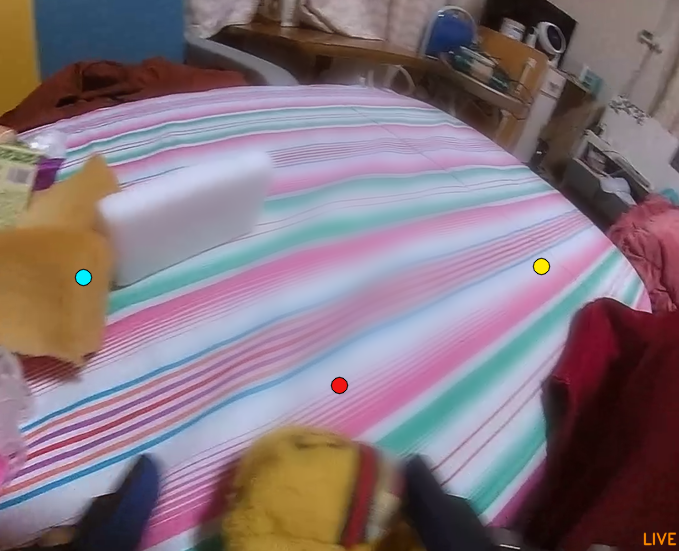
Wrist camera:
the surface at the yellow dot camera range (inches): 13
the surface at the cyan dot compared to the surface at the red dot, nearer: surface at the cyan dot
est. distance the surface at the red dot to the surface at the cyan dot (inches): 5
